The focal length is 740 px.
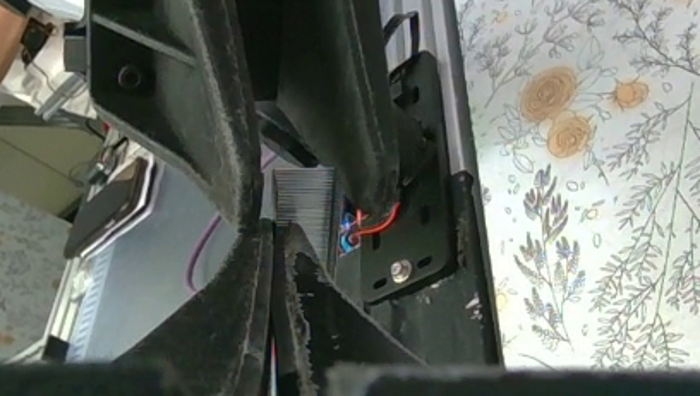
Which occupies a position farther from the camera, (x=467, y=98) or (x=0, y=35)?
(x=0, y=35)

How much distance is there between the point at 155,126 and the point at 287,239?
5.7cm

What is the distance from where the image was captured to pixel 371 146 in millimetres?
141

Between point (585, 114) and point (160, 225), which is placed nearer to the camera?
point (585, 114)

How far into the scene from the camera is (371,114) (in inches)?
5.62

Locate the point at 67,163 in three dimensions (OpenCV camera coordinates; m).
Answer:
(-0.933, -0.113, 2.372)

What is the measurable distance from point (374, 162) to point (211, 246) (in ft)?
1.781

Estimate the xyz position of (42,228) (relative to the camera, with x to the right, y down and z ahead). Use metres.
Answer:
(-0.966, 0.097, 2.255)

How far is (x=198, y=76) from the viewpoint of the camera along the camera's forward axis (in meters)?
0.146

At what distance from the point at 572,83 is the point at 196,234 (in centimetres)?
38.8

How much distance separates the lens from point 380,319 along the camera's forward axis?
465 mm

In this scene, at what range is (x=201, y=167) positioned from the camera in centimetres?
14.8

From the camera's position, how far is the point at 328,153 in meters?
0.159

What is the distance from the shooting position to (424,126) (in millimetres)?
514

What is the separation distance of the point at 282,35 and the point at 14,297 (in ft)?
7.262

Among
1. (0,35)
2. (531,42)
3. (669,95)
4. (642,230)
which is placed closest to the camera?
(642,230)

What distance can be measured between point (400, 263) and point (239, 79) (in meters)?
0.340

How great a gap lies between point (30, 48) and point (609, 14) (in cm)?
120.9

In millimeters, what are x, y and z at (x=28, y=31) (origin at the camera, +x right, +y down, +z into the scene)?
(-613, -316, 1343)

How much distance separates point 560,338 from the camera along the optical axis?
0.374 metres

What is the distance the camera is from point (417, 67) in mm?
560

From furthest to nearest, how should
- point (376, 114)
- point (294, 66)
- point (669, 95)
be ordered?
1. point (669, 95)
2. point (294, 66)
3. point (376, 114)

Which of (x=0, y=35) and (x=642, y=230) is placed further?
(x=0, y=35)
